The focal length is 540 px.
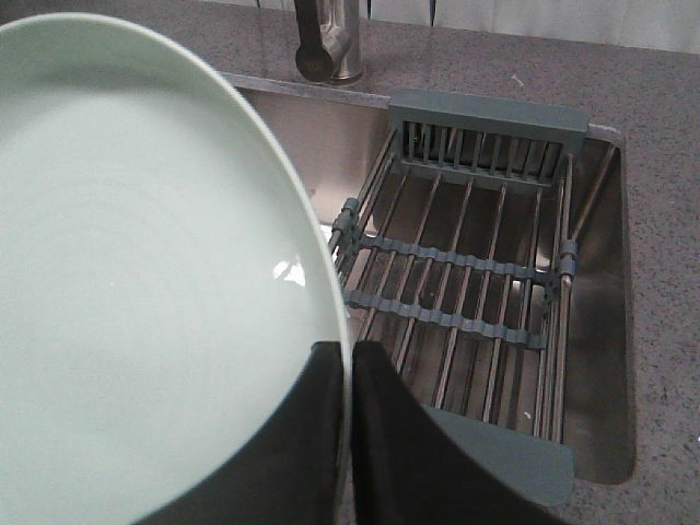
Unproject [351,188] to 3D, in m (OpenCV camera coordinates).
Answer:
(0.005, -0.067, 0.650)

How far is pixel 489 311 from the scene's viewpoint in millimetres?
472

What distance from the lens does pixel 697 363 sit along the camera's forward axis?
13.08 inches

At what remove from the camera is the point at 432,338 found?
454 mm

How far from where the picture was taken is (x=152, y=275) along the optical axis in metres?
0.153

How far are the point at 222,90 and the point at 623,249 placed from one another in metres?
0.364

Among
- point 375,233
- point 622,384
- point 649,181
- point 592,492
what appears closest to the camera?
point 592,492

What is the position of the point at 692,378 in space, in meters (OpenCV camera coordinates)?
(0.205, 0.080, 0.324)

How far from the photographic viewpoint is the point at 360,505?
0.301 ft

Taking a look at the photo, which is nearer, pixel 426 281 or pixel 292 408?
pixel 292 408

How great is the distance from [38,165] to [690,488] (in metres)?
0.325

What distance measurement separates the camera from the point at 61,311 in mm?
158

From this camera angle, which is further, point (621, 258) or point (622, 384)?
point (621, 258)

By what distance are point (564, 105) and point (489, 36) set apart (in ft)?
0.540

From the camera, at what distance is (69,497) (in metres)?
0.145

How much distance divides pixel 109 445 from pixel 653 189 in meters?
0.447

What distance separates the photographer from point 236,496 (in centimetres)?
6.3

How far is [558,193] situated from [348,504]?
1.173 feet

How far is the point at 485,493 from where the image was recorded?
0.214 ft

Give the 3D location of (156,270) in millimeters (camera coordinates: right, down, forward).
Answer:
(-53, 8, 153)

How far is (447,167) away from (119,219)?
1.540 feet

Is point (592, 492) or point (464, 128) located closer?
point (592, 492)

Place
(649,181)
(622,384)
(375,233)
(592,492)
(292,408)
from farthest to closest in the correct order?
(375,233), (649,181), (622,384), (592,492), (292,408)
